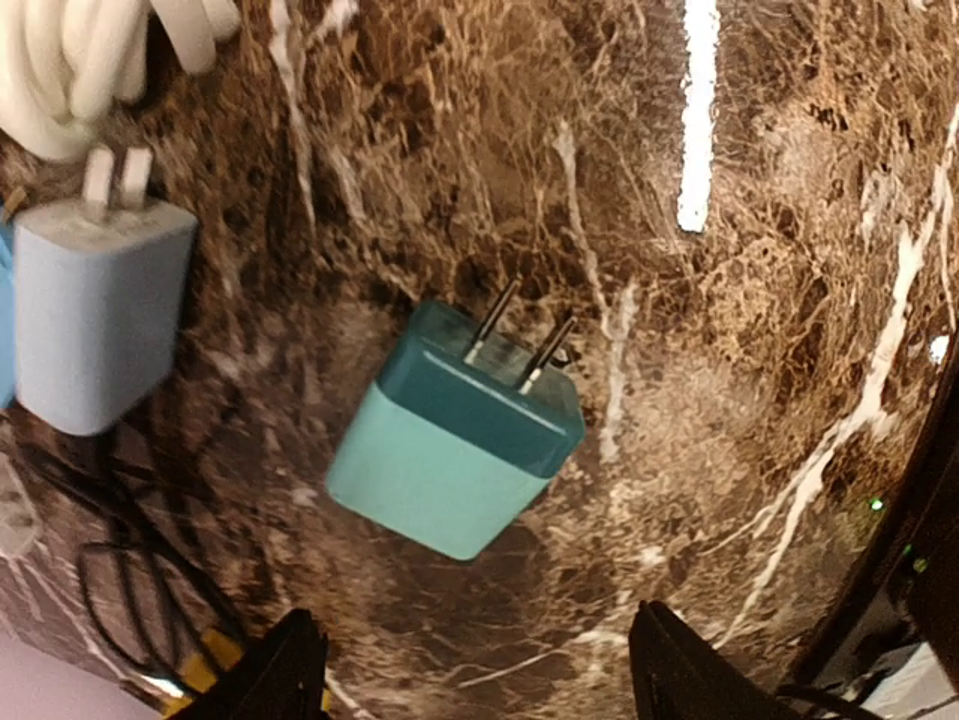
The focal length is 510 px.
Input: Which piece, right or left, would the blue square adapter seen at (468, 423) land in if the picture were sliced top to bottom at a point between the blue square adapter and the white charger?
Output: Right
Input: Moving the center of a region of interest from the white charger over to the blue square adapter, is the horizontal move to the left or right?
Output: Right
